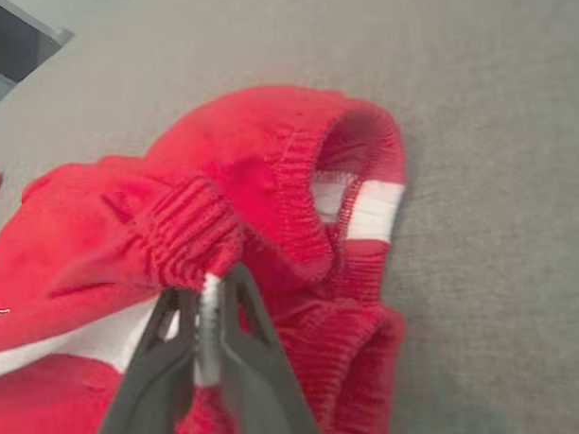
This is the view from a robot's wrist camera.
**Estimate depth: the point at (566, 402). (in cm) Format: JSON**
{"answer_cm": 12.9}

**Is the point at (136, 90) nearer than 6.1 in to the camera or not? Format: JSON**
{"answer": false}

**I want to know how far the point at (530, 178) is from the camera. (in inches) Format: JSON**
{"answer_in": 5.9}

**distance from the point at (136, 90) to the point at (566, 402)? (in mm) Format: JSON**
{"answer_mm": 279}

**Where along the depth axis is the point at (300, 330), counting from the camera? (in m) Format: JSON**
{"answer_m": 0.139}

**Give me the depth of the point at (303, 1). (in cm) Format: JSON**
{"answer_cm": 23.2}

